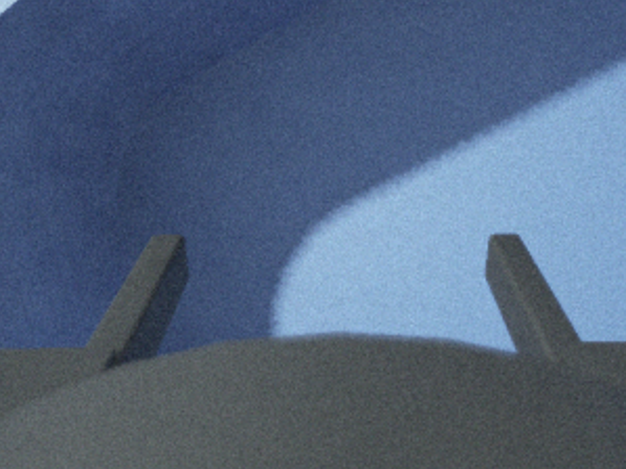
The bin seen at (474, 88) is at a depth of 19 cm.
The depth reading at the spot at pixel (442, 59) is 20 cm.
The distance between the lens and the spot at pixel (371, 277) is 20 cm.
